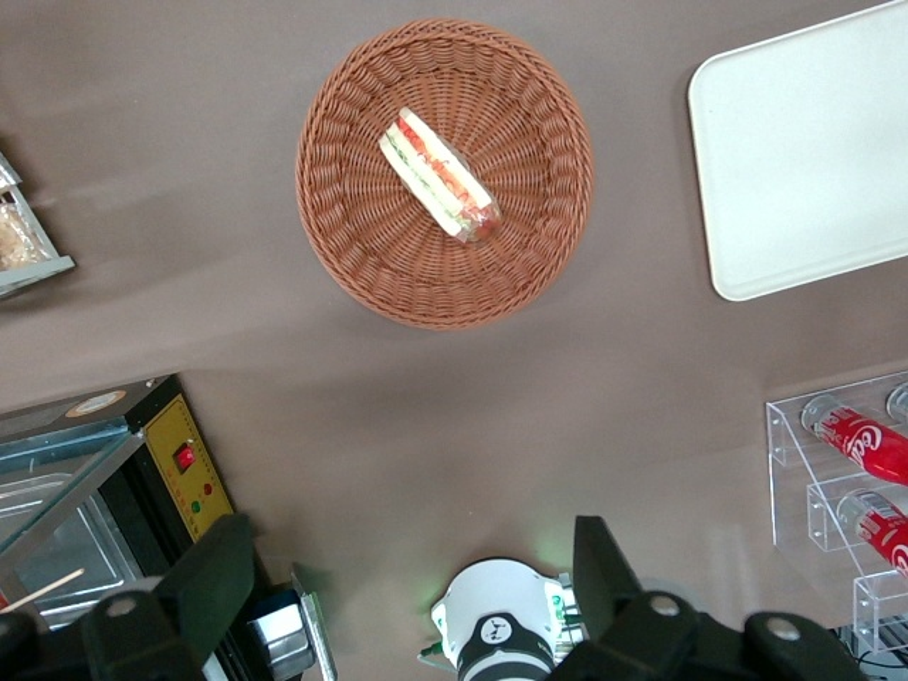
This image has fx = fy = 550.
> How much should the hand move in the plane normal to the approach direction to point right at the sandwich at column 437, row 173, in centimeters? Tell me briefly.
Move 0.4 cm left and 15.2 cm up.
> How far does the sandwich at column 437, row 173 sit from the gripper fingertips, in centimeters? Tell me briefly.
Estimated at 39.6 cm.
